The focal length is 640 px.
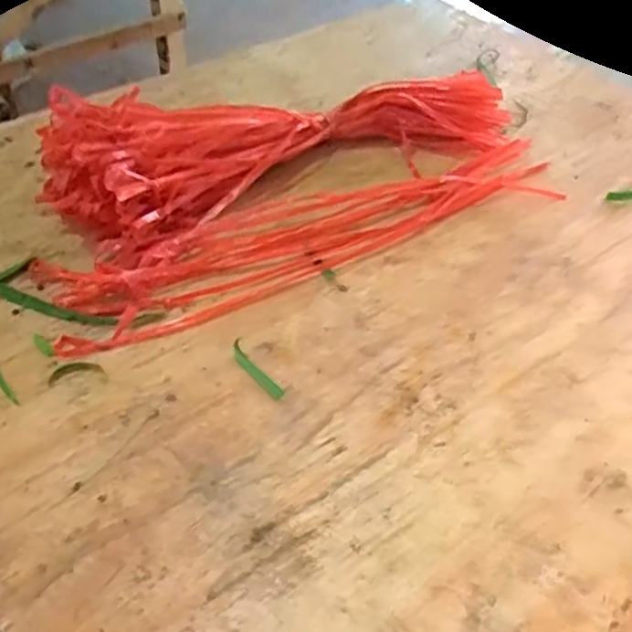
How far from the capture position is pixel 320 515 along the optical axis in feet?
0.987

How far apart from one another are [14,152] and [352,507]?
1.154 feet

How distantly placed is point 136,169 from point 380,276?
164 mm

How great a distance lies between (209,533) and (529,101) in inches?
17.72

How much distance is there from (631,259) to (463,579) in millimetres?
254

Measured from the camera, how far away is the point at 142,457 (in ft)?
1.038

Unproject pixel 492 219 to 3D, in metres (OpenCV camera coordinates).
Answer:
(0.121, -0.066, 0.441)

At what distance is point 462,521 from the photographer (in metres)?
0.301

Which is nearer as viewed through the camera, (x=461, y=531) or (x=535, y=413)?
(x=461, y=531)

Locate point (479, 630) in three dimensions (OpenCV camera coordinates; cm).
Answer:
(6.8, 13.1, 26.8)

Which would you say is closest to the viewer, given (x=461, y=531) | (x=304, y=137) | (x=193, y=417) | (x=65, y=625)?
(x=65, y=625)

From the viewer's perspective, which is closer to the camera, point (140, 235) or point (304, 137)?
point (140, 235)

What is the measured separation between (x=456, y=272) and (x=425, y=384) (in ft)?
0.299

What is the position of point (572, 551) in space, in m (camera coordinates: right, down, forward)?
(0.116, 0.106, 0.292)

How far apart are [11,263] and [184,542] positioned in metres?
0.224

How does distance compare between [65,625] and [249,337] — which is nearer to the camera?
[65,625]

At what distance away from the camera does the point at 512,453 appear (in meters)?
0.325

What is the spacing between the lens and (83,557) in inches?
11.13

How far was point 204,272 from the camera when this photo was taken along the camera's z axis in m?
0.399

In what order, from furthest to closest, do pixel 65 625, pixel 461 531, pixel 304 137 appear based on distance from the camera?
pixel 304 137
pixel 461 531
pixel 65 625

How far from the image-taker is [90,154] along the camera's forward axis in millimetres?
382

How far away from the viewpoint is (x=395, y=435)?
33.1cm

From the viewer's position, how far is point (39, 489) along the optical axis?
0.300 metres
